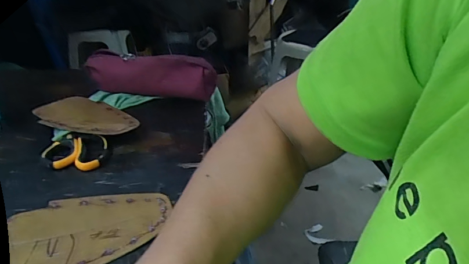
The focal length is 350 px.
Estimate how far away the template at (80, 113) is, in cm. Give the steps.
Edge pixels: (32, 111), (140, 123)
Actual size ≈ 16.7 cm
Size in pixels = √((140 − 32)² + (123 − 111)²) = 109 px
Depth = focal length × actual size ÷ size in pixels = 350 × 16.7 ÷ 109 = 53.6 cm
